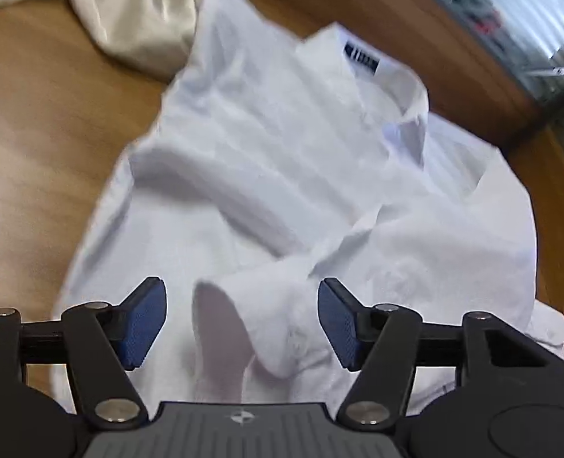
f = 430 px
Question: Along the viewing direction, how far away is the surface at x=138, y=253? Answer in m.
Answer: 0.211 m.

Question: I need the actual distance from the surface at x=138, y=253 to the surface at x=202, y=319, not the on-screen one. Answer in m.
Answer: 0.067 m.

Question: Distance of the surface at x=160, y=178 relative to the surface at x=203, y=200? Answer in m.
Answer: 0.028 m.

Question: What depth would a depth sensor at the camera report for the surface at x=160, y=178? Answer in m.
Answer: 0.232 m.

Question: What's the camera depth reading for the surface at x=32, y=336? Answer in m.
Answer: 0.082 m.

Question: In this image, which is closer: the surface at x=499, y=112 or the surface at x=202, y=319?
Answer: The surface at x=202, y=319.

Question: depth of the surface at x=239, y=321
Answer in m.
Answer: 0.163 m.

